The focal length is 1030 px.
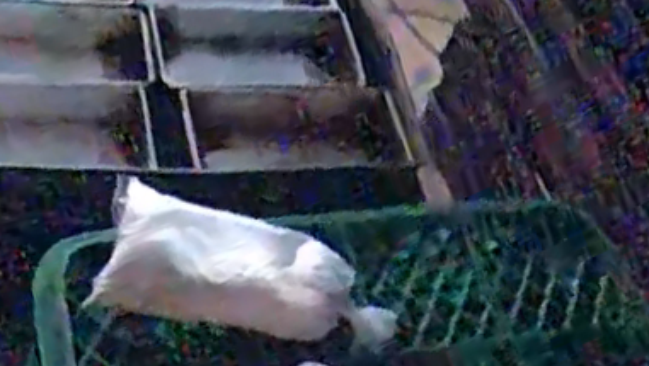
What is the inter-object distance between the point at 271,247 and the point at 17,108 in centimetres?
41.0

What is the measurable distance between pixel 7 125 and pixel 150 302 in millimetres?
407

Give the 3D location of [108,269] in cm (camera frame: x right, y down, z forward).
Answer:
(-12.9, 5.2, 61.0)

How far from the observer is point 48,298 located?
0.620m

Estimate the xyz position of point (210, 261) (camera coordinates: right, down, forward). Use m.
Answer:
(-0.067, 0.046, 0.602)

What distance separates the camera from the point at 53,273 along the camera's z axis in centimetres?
63.1

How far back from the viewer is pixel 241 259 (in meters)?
0.605

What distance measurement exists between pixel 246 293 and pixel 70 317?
0.106 metres

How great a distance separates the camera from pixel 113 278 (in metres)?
0.606

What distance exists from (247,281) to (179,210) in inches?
2.53

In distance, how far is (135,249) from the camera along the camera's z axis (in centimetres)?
61.0

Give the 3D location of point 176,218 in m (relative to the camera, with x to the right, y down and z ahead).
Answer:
(-0.089, 0.022, 0.620)

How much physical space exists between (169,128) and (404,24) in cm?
52.2

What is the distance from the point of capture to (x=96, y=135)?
3.165 ft

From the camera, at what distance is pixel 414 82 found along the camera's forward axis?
1362mm

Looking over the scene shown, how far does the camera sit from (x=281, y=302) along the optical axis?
0.607 metres

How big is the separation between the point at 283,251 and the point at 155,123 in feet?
1.239

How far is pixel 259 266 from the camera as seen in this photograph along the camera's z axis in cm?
60.5

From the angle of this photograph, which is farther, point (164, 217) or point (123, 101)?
point (123, 101)

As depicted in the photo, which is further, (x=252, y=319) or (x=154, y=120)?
(x=154, y=120)

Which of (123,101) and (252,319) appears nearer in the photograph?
(252,319)
